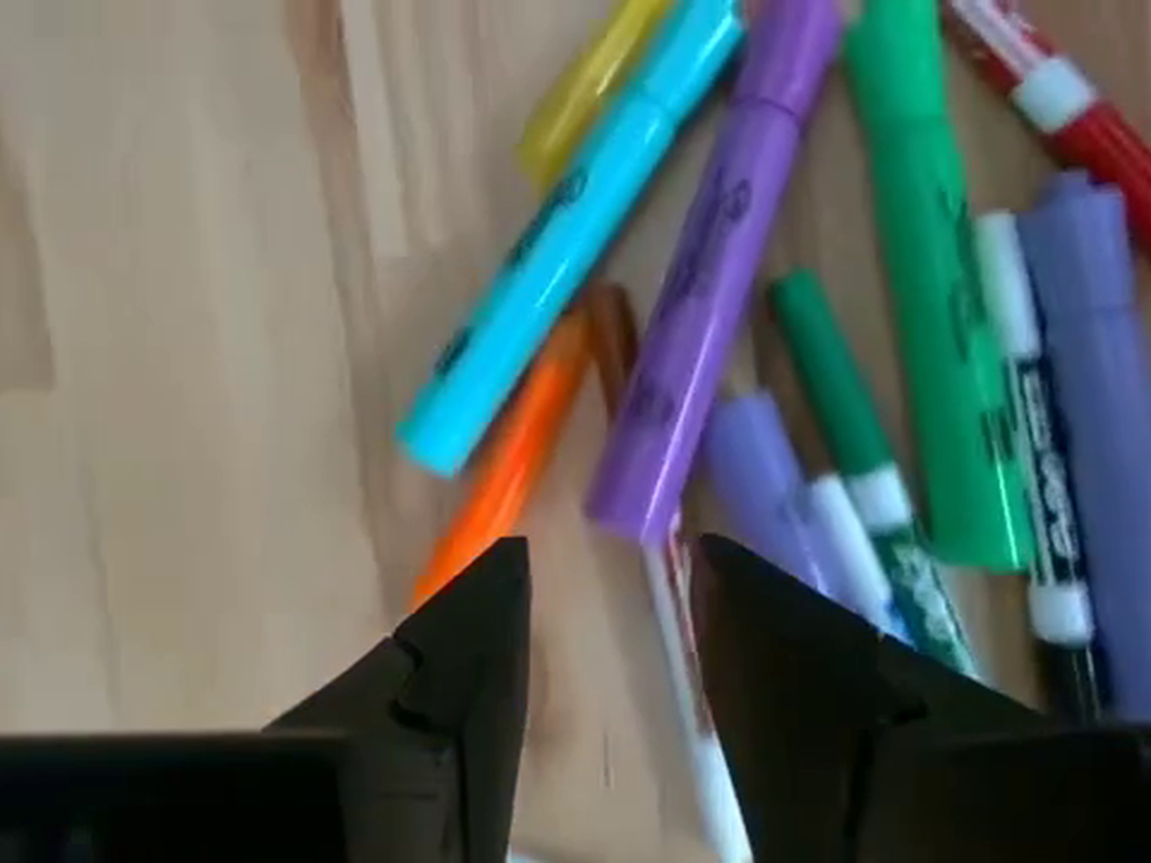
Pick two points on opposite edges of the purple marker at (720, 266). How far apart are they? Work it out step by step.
Actual size ≈ 1.6 cm
Edges: (677, 251), (752, 277)
Size in the image = √((752 - 677)² + (277 - 251)²) = 79 px
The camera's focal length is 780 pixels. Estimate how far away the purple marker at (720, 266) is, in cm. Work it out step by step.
Distance = focal length · actual size / size in the image = 780 · 1.6 / 79 = 15.8 cm
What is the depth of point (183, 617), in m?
0.20
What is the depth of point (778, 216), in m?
0.17
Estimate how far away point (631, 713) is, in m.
0.18
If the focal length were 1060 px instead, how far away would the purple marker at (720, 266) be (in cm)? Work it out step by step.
Distance = focal length · actual size / size in the image = 1060 · 1.6 / 79 = 21.5 cm
